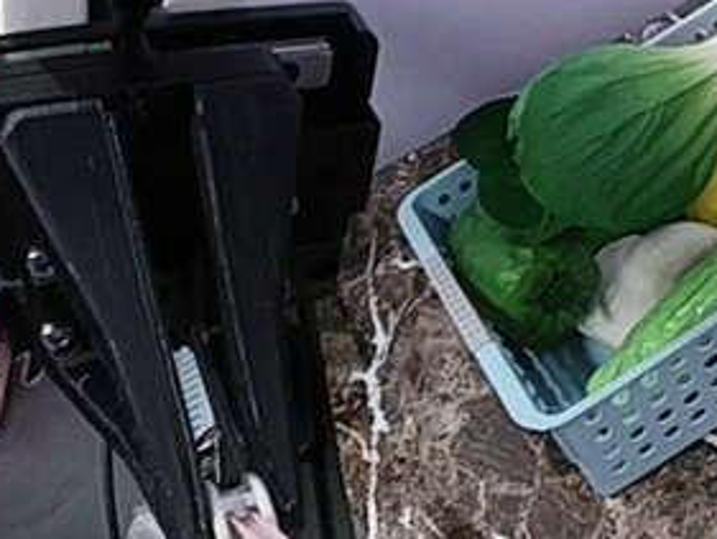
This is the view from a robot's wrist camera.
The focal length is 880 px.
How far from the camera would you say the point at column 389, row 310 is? around 590 millimeters
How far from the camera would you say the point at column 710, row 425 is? around 394 millimeters
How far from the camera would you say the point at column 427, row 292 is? around 584 millimeters
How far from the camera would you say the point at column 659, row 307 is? around 411 millimeters
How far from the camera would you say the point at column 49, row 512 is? around 619 millimeters
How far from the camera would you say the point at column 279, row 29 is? around 176 millimeters
